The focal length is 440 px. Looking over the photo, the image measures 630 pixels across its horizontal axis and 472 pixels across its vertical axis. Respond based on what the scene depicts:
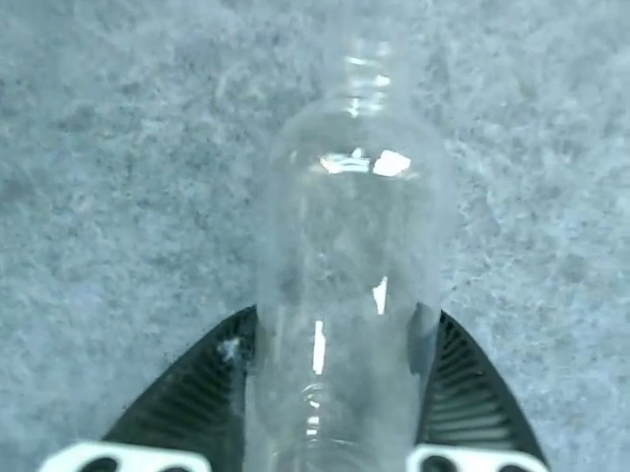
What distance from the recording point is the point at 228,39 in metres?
0.108

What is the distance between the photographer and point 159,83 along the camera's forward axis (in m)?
0.109

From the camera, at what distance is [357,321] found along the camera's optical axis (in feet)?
0.376

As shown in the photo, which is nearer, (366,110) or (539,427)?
(366,110)

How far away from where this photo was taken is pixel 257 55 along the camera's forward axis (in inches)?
4.29

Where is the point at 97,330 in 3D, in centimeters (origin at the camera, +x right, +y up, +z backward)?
(-6.2, -2.6, -12.1)

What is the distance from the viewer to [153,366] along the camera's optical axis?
0.407ft

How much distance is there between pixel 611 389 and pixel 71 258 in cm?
15.9

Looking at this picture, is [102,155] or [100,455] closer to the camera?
[100,455]

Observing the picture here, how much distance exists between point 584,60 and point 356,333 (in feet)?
0.299

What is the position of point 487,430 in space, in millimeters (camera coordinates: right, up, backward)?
(30, -36, -82)

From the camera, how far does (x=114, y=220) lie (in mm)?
116

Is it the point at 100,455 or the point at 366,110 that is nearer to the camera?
the point at 100,455

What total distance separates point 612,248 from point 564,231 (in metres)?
0.015

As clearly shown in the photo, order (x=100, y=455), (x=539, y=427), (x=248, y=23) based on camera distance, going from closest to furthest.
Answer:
(x=100, y=455) < (x=248, y=23) < (x=539, y=427)

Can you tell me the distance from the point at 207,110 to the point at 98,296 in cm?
5.7

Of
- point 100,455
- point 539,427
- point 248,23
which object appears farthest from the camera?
point 539,427

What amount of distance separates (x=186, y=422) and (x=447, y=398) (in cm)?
5.1

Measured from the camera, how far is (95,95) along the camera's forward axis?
4.30 inches

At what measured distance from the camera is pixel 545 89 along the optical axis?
114 mm

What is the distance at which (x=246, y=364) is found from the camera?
0.104 m

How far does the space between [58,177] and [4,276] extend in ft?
0.102

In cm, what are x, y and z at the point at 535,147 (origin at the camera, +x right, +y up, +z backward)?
(5.5, 2.3, -11.7)
